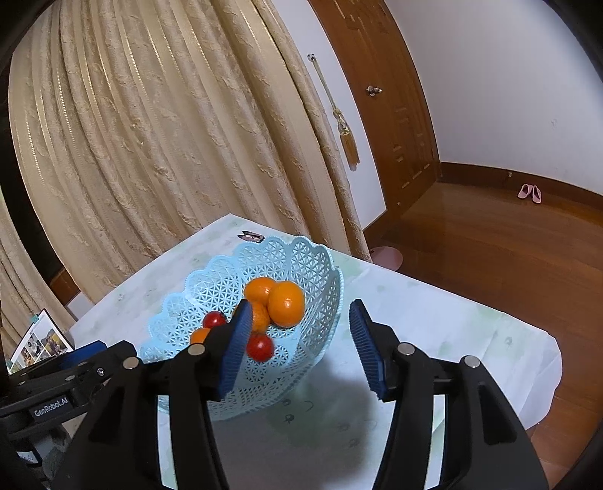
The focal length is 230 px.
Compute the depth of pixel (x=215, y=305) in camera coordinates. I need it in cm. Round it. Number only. 27
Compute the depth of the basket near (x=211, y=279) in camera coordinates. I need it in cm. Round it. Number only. 28
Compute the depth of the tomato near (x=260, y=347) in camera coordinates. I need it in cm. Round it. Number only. 18
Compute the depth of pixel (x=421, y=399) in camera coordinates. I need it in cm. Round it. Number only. 5
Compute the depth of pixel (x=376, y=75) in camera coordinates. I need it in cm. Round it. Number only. 120
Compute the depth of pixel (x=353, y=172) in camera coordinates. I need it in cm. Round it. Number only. 127
